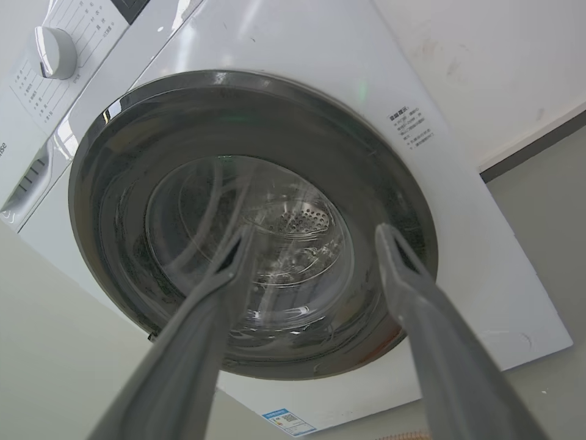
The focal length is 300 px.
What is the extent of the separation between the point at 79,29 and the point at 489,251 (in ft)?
1.961

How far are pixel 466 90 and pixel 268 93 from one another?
0.744 metres

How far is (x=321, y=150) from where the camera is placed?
0.325 meters

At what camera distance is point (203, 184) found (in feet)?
1.478

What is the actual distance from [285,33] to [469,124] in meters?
0.751

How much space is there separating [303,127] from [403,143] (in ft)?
0.384

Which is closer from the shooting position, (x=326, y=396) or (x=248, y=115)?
(x=248, y=115)

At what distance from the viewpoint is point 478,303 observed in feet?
1.457

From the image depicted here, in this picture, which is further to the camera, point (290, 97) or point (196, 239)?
point (196, 239)

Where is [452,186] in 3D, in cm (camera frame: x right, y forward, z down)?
(19.3, 35.4, -4.1)

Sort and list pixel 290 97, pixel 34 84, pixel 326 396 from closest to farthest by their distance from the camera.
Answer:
pixel 290 97 → pixel 34 84 → pixel 326 396

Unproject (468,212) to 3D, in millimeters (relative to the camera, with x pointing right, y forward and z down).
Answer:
(222, 369, -10)

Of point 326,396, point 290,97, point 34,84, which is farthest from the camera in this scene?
point 326,396

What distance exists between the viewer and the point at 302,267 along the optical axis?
0.519 meters

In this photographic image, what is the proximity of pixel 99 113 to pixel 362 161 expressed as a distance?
12.39 inches

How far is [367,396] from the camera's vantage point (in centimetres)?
60.7

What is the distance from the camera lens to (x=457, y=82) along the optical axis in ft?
2.594

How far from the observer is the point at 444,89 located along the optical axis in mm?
806

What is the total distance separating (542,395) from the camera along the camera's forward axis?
0.468 metres

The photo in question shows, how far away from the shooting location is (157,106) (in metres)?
0.342

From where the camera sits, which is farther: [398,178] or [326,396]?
[326,396]

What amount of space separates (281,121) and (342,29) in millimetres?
108

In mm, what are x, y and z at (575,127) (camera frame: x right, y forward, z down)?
(815, 796, -268)
